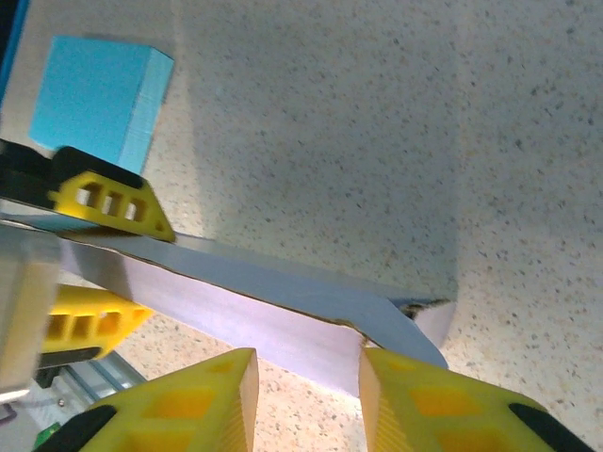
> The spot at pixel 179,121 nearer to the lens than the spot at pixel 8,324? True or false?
false
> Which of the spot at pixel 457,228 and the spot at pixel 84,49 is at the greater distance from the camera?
the spot at pixel 84,49
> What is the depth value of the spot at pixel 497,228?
21.7cm
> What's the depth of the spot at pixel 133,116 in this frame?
35.6cm
